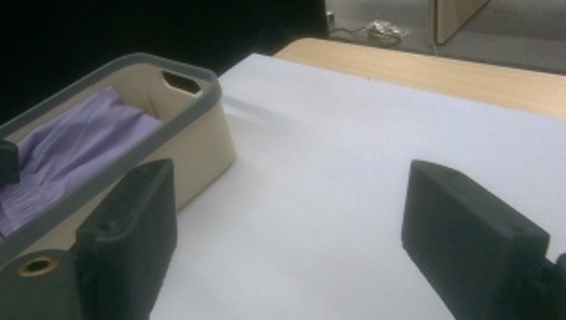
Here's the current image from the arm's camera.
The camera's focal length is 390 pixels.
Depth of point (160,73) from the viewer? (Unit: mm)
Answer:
About 442 millimeters
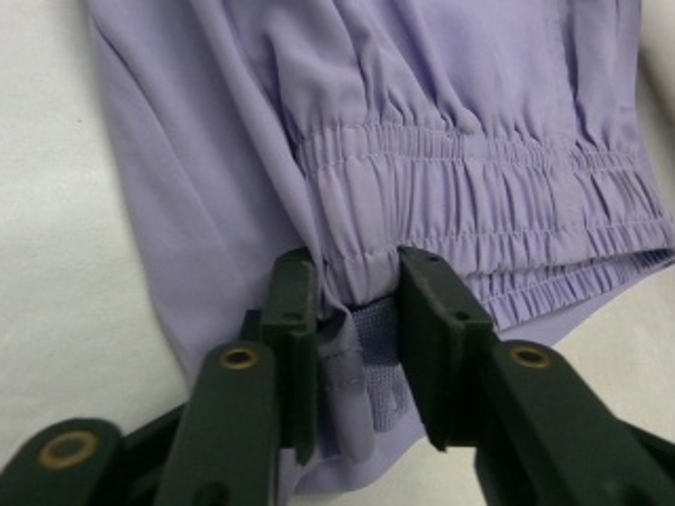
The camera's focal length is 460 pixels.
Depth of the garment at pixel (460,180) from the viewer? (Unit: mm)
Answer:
About 140 millimeters
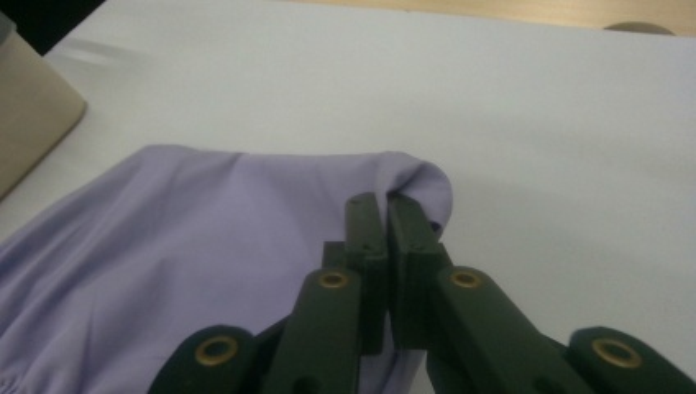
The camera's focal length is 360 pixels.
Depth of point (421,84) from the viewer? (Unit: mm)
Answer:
About 238 millimeters
